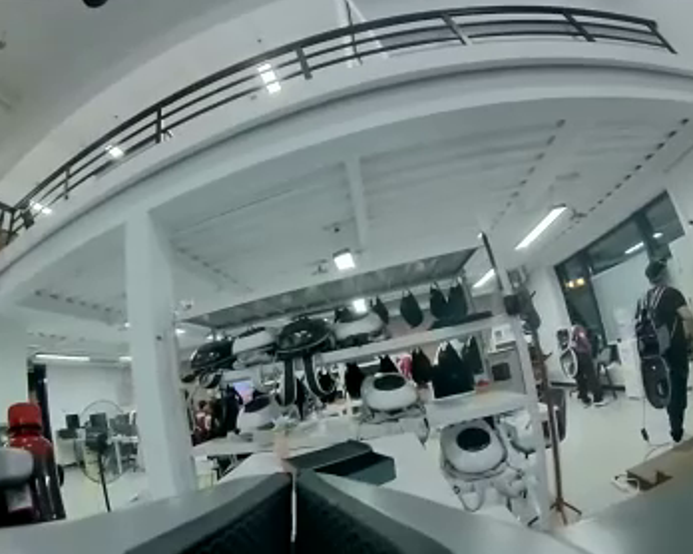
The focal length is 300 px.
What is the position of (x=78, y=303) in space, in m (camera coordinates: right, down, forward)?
(-3.764, 0.240, 3.295)

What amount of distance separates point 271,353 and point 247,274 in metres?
2.552

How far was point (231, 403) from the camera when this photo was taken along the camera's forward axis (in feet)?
6.249

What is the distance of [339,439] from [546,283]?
18.288 ft

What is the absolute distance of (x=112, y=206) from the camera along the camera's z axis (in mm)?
1891

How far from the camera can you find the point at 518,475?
1232 millimetres

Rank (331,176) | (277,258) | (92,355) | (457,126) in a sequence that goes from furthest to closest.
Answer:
(92,355), (277,258), (331,176), (457,126)

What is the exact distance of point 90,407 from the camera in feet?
13.940

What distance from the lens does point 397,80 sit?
1756 mm

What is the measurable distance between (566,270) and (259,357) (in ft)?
19.230

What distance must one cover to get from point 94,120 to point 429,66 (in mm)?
4264

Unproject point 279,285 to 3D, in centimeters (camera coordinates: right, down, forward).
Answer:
(-37.1, 4.5, 166.7)

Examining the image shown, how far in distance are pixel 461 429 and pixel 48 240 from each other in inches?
138.96

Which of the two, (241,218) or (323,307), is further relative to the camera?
(241,218)

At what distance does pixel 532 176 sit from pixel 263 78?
107.09 inches

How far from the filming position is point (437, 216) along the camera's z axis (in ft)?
11.664

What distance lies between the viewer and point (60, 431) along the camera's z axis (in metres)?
4.091

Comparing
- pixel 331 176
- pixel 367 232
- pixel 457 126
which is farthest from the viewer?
pixel 367 232

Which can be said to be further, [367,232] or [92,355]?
[92,355]

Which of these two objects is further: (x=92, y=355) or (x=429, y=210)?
(x=92, y=355)

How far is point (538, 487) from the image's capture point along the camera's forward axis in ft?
4.108

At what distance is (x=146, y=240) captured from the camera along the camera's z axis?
5.744 ft

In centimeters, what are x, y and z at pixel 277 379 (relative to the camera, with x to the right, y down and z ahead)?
(-35.1, 52.9, 147.4)
